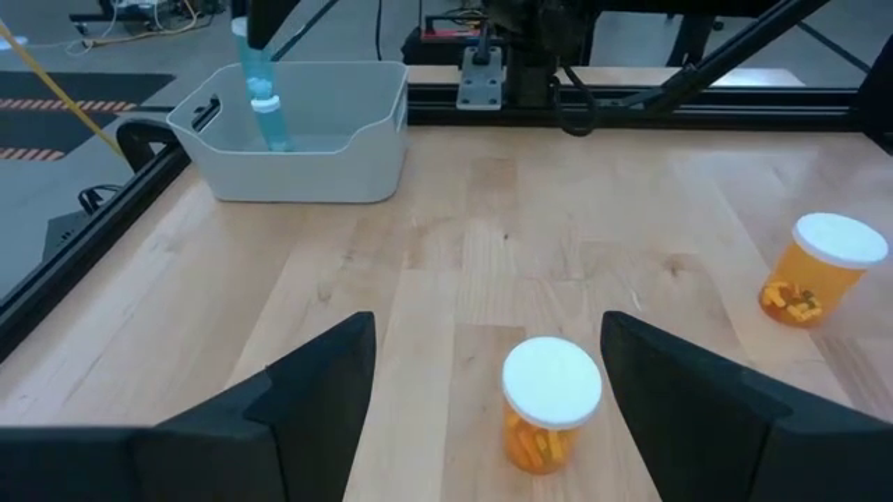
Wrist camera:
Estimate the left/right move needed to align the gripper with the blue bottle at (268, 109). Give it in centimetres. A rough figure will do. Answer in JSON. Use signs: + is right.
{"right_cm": -18}
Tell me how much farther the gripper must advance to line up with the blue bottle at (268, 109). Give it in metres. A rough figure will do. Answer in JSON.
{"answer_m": 0.33}
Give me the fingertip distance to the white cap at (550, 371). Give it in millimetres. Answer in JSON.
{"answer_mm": 110}
